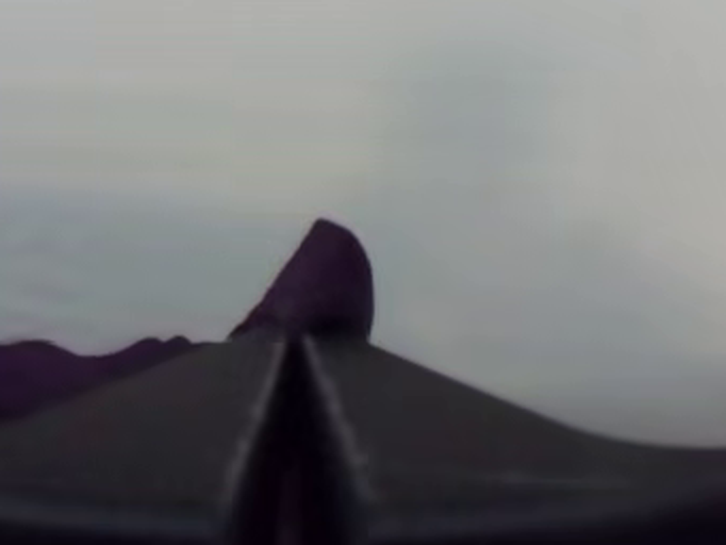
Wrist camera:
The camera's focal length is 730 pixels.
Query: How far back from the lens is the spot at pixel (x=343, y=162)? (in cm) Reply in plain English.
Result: I'd estimate 32.5 cm.
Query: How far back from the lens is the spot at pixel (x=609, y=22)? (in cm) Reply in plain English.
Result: I'd estimate 27.3 cm.
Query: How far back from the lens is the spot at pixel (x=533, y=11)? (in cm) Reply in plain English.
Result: I'd estimate 27.3 cm.
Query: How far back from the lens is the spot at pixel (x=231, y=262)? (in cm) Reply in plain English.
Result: I'd estimate 36.7 cm.
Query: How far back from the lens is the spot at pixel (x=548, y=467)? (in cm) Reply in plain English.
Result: I'd estimate 5.0 cm.
